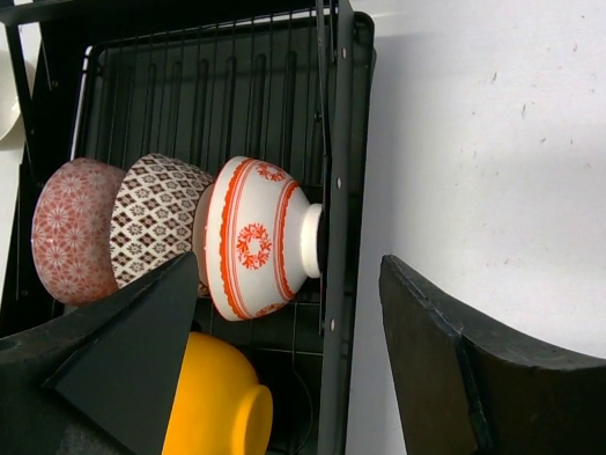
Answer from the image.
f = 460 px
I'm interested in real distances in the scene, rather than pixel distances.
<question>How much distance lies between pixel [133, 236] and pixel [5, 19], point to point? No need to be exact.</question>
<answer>~23 cm</answer>
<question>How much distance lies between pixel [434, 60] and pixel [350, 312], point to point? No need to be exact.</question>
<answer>~23 cm</answer>
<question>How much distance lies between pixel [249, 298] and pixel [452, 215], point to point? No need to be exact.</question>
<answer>~19 cm</answer>
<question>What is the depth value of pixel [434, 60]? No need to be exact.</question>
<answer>~39 cm</answer>
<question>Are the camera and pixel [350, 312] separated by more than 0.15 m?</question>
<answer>yes</answer>
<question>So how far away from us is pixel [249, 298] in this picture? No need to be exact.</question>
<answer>~28 cm</answer>
